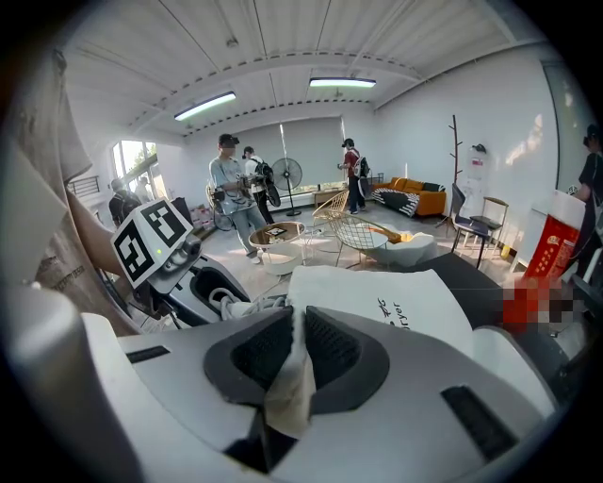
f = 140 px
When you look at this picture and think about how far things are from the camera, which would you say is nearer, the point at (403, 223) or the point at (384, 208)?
The point at (403, 223), I think.
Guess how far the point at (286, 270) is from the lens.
Roughly 1.4 m.
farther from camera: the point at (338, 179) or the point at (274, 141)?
My answer is the point at (338, 179).
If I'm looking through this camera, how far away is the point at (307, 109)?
3.1 m from the camera.
